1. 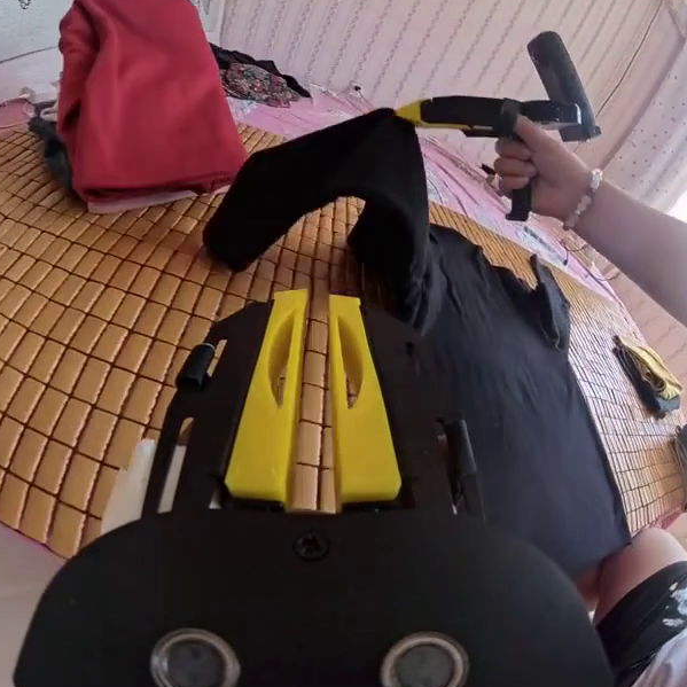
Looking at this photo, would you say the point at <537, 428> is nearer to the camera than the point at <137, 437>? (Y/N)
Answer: N
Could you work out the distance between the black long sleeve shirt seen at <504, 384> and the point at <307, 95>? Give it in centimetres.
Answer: 125.5 cm
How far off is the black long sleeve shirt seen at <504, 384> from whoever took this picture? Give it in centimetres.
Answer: 42.4 cm
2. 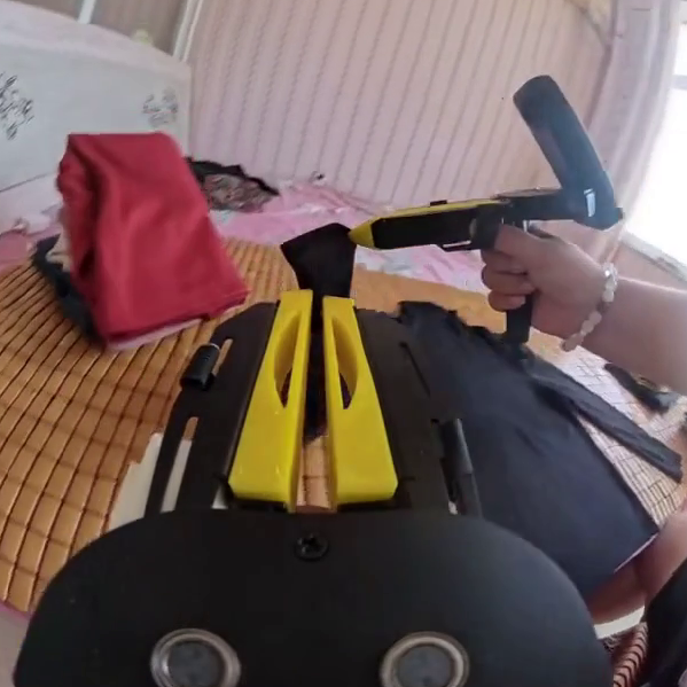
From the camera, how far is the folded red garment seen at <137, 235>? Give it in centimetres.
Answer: 35.0 cm
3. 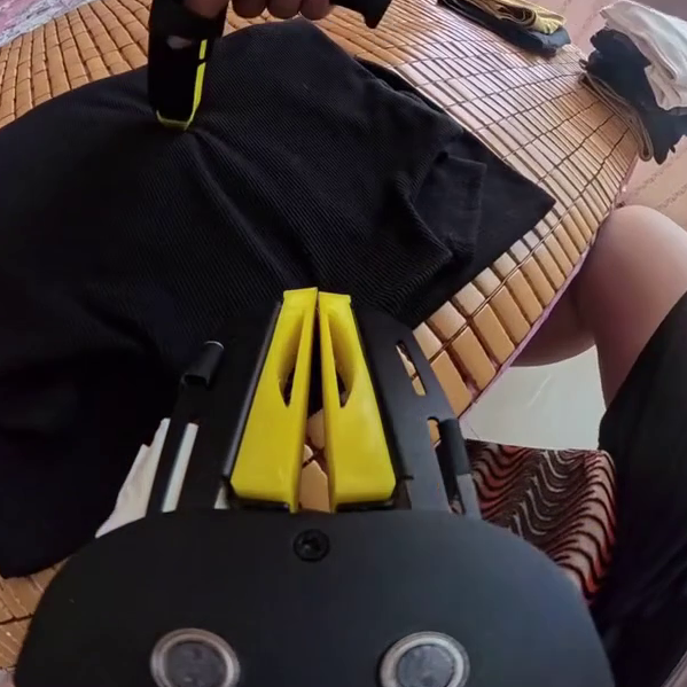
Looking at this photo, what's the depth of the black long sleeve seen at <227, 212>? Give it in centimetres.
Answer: 17.1 cm
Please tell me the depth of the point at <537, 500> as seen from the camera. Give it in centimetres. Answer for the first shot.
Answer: 32.7 cm
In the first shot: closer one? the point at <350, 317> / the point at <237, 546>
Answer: The point at <237, 546>
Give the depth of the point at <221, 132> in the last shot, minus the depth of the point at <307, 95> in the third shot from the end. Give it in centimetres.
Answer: -84.2 cm
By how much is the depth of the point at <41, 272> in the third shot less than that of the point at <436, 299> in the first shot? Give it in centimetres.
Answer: 32.5 cm
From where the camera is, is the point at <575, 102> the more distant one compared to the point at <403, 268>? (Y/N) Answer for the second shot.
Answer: Y
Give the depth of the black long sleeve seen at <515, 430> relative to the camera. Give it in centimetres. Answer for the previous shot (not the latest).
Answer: 48.1 cm
